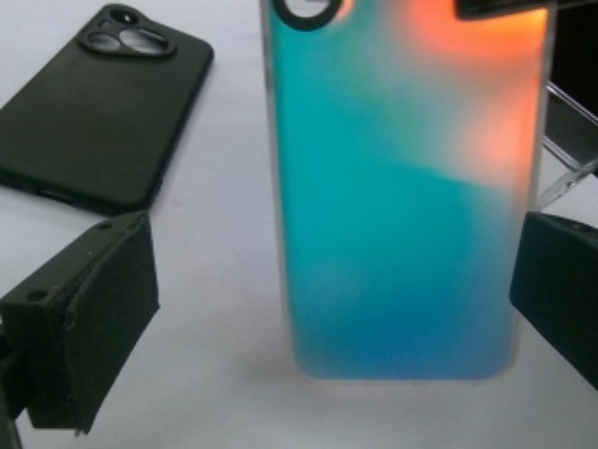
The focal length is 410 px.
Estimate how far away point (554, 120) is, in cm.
27.5
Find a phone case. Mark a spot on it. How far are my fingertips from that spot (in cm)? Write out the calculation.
Where the fingertips would meet: at (327, 231), depth ≈ 11.2 cm
Phone case: at (75, 144), depth ≈ 18.6 cm
Forward = object depth - fingertip depth = 18.6 - 11.2 = 7.4 cm
Right of the fingertips ≈ -10.9 cm
Down from the fingertips ≈ -3.9 cm
Straight-line distance = √(forward² + right² + down²) = √(7.4² + (-10.9)² + (-3.9)²) = 13.7 cm
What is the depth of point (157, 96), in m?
0.227
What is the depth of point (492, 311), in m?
0.131
